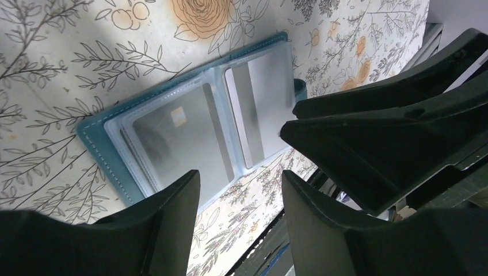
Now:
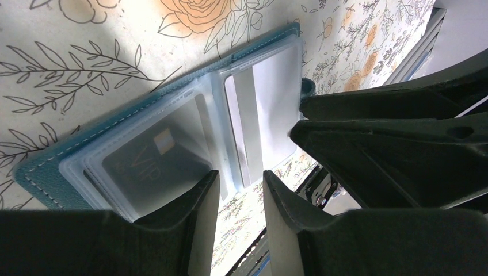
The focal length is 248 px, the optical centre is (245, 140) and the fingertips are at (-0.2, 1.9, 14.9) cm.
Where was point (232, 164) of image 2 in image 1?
[235, 146]
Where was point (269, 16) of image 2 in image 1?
[260, 27]
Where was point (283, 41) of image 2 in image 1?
[273, 45]
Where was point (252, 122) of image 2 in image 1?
[250, 109]
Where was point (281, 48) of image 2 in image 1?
[270, 49]
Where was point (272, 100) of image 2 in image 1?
[265, 92]
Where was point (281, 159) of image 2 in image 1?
[278, 150]
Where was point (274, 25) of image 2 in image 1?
[264, 33]
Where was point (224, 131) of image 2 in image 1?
[227, 116]
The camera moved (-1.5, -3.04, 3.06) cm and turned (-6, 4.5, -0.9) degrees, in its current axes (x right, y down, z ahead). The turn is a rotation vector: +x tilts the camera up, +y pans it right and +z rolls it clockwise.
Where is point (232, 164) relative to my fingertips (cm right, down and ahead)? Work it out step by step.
In image 1: (235, 146)
Lens distortion: small
Without the rotation = (235, 146) rotated by (6, -4.5, 0.9) degrees = (215, 120)
Disparity in y = 120 - 164 = -44 px
Pixels from centre = 120 - 140 = -20 px
Depth = (focal length * move down - pixels from centre * move ahead) / disparity = (248 * (-3.04) - (-20) * 3.06) / (-44) = (-753.92 - (-61.2)) / (-44) = -692.72 / (-44) = 15.7 cm
Right of the camera = (x - centre x) * depth / focal length = (232 - 245) * 15.7 / 248 = -0.8 cm
Down from the camera = (y - centre y) * depth / focal length = (164 - 140) * 15.7 / 248 = 1.5 cm
From the fingertips = (right, down, depth) - fingertips = (-0.8, 1.5, 15.7) - (-0.2, 1.9, 14.9) = (-0.6, -0.4, 0.8) cm
Between the fingers? maybe
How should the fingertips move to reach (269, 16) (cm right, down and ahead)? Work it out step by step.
In image 1: (260, 27)
Lens distortion: small
Without the rotation = (260, 27) rotated by (6, -4.5, 0.9) degrees = (243, -6)
Disparity in x = 243 - 269 = -26 px
Pixels from centre = 243 - 245 = -2 px
Depth = (focal length * move right - pixels from centre * move ahead) / disparity = (248 * (-1.5) - (-2) * 3.06) / (-26) = (-372 - (-6.12)) / (-26) = -365.88 / (-26) = 14.1 cm
Right of the camera = (x - centre x) * depth / focal length = (269 - 245) * 14.1 / 248 = 1.4 cm
Down from the camera = (y - centre y) * depth / focal length = (16 - 140) * 14.1 / 248 = -7.0 cm
From the fingertips = (right, down, depth) - fingertips = (1.4, -7.0, 14.1) - (-0.2, 1.9, 14.9) = (1.6, -8.9, -0.8) cm
Between the fingers? no
